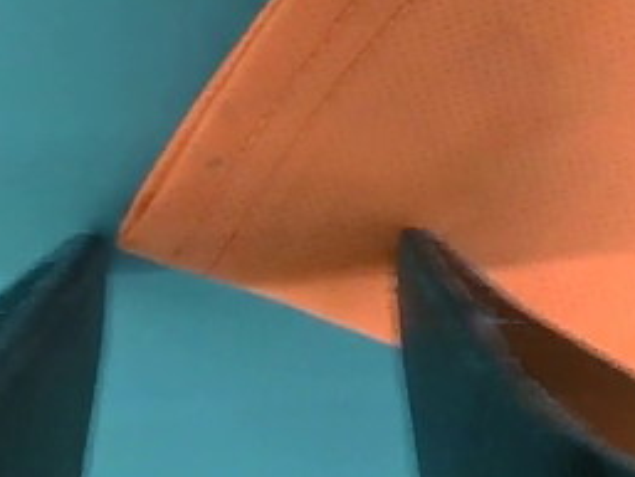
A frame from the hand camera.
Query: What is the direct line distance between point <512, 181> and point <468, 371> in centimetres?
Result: Approximately 5.4 centimeters.
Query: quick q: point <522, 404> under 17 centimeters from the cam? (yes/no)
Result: yes
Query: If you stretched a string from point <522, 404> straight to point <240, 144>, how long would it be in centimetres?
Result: roughly 6.5 centimeters
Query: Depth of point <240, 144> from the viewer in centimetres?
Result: I'd estimate 13.8 centimeters.
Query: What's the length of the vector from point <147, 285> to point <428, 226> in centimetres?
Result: About 4.6 centimeters apart.
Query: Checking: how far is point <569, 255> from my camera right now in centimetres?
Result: Point <569, 255> sits about 15.8 centimeters away.
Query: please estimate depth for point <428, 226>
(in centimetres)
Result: Maybe 15.1 centimeters.
